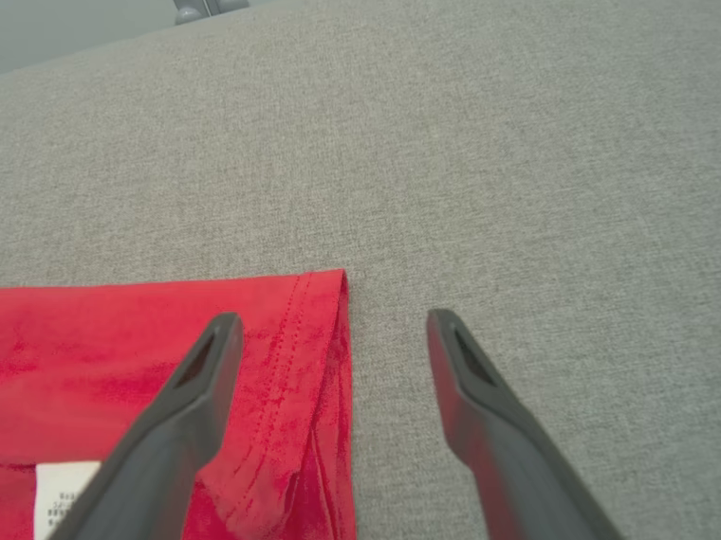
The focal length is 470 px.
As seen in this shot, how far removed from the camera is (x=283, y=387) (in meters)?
0.16

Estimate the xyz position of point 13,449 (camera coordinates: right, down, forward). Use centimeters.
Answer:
(-12.6, 6.6, 15.5)

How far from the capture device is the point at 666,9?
0.28m

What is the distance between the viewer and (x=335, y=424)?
0.16 meters

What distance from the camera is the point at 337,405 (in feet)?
0.53

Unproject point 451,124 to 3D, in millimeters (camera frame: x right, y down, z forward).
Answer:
(44, -71, 237)

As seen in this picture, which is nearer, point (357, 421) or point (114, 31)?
point (357, 421)

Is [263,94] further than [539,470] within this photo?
Yes

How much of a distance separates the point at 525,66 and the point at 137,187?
0.698 ft

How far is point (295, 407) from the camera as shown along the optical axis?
0.15m

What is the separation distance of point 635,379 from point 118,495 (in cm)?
16.0

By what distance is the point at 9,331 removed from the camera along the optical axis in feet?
0.59

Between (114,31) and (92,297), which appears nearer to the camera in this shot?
(92,297)

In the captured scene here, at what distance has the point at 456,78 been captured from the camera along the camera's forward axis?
25.8 centimetres

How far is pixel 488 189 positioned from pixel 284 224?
0.09m

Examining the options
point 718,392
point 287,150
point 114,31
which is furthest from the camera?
point 114,31

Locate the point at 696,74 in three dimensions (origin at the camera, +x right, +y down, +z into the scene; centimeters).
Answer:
(16.6, -9.7, 24.5)

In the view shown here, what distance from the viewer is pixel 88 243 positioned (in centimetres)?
21.5

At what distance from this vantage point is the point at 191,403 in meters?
0.08

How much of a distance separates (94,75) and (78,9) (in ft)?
1.25

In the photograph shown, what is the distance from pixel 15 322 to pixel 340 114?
0.18 metres

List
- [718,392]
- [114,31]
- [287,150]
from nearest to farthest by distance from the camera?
1. [718,392]
2. [287,150]
3. [114,31]

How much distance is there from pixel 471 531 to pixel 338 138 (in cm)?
18.0
